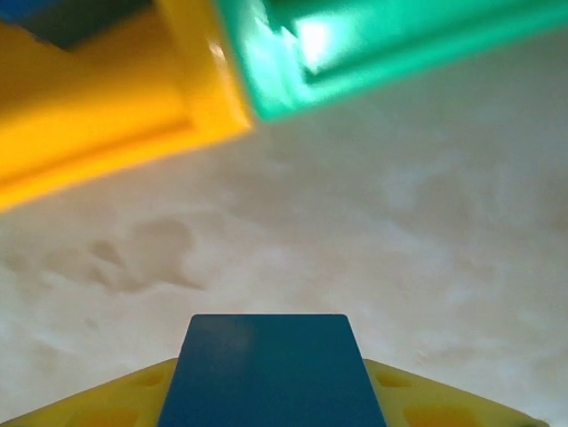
The distance from the camera to the blue brick at [272, 397] is 6.1 cm.
The camera sees the spot at pixel [530, 151] at a depth of 15.1 cm.
The spot at pixel [410, 3] has a depth from the camera of 10.7 cm.
From the viewpoint of this photo, the spot at pixel [525, 188] is 15.1 cm away.
The camera is separated from the spot at pixel [236, 207] by 15.7 cm.
Seen from the camera, the spot at pixel [411, 365] lies at a depth of 15.7 cm.
